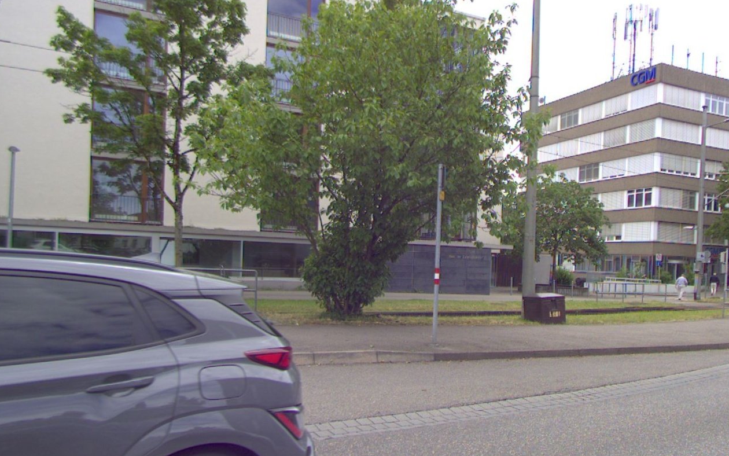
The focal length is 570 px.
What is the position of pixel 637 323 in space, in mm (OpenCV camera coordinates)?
(6830, 2267, 13672)

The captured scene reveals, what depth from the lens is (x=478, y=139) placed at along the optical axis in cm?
1097

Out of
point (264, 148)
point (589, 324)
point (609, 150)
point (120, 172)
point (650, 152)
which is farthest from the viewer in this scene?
point (609, 150)

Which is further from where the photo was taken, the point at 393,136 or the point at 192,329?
the point at 393,136

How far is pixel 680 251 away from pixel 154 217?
52.8m

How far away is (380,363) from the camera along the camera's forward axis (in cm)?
811

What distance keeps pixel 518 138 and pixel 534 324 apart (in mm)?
4460

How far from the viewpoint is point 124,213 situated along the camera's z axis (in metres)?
23.4

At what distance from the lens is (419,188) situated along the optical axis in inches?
425

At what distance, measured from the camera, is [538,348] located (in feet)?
32.0

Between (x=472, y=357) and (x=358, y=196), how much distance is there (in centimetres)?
429

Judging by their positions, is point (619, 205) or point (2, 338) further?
point (619, 205)

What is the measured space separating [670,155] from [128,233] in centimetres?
5310

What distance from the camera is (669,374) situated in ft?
27.3

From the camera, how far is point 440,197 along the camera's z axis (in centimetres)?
1145

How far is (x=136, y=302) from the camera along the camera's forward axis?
276cm

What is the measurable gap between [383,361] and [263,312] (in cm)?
538

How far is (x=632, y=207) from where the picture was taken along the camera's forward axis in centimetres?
5741

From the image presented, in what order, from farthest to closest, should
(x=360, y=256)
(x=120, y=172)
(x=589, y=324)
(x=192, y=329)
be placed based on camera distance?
1. (x=120, y=172)
2. (x=589, y=324)
3. (x=360, y=256)
4. (x=192, y=329)

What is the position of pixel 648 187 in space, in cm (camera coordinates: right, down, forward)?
(2855, -393, 5568)

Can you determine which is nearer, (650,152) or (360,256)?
(360,256)

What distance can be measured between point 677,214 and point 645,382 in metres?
56.4

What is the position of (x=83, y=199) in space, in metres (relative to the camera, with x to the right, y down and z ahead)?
(-10.69, -1.00, 22.70)
